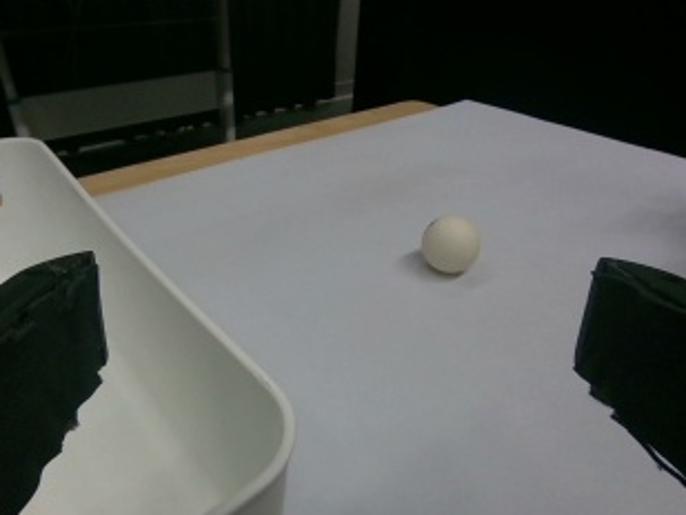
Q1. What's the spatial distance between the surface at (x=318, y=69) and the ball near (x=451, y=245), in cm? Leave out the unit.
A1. 244.5

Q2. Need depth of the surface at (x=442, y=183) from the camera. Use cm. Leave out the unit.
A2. 48.6

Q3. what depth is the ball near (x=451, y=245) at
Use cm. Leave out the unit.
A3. 33.1

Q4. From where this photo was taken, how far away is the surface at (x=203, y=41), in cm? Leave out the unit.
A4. 182.8

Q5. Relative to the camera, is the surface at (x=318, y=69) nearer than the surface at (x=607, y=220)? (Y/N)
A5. N

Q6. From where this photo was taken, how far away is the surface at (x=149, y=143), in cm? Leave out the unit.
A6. 209.0

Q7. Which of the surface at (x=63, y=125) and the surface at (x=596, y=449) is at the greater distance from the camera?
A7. surface at (x=63, y=125)

